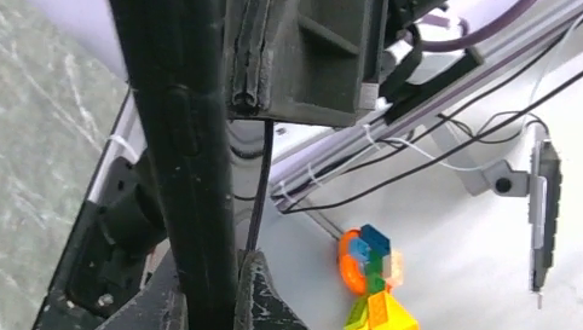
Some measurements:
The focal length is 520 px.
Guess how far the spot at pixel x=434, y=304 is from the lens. I'd say 1396 millimetres.
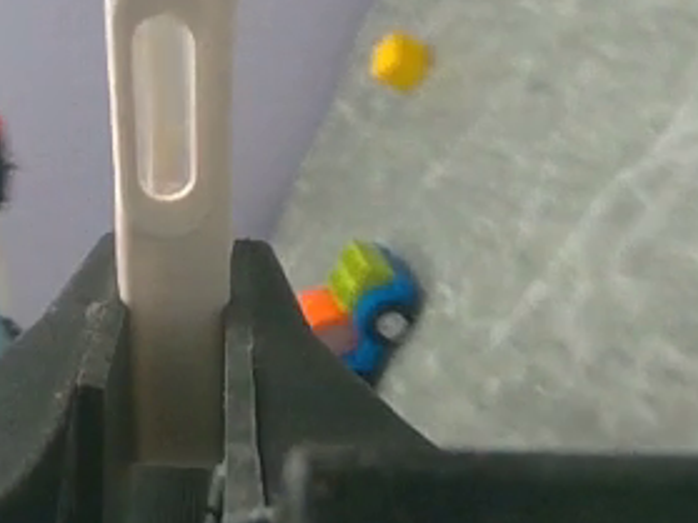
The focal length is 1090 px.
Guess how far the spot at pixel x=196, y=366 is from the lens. I'd say 118 millimetres.
